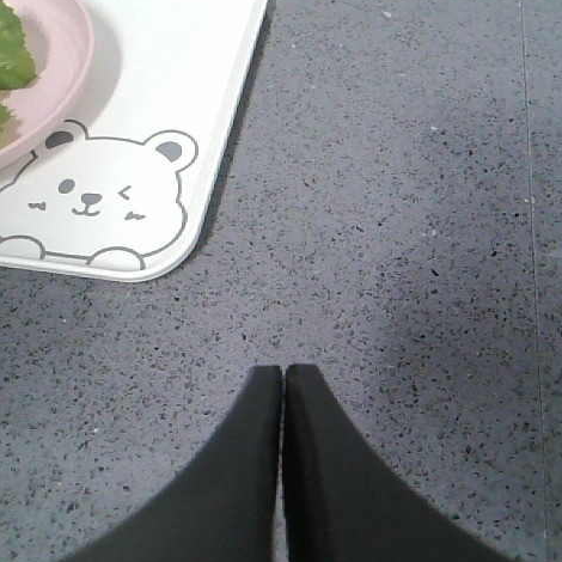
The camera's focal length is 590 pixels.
[request] Compared with the jaws, is the tray on the left or the right?
[reply] left
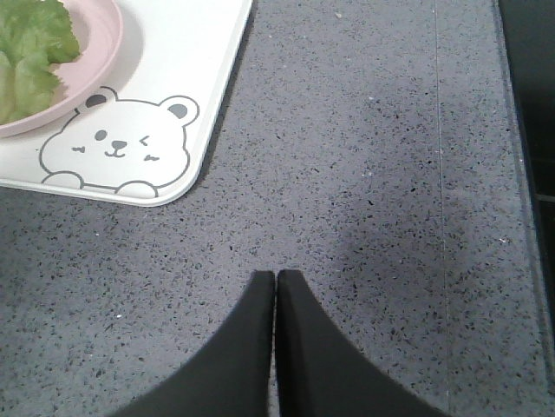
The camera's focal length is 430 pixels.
[request] Compared with the jaws, is the bright green crinkly lettuce leaf at pixel (37, 39) on the left or the right?
[reply] left
